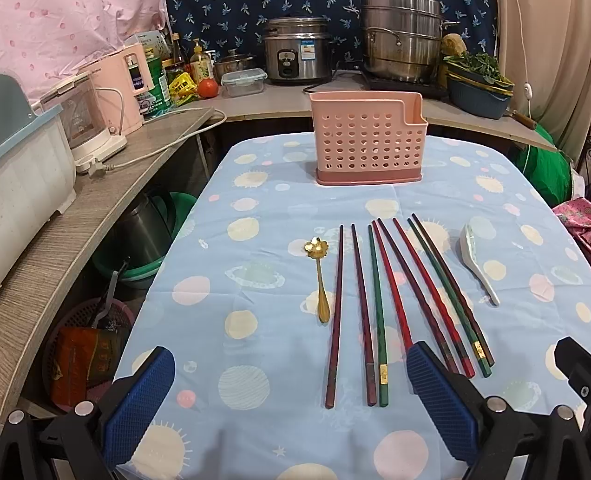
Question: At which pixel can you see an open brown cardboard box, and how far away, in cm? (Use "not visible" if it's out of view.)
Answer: not visible

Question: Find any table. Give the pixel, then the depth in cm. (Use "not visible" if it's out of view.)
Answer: 241,463, 17.9 cm

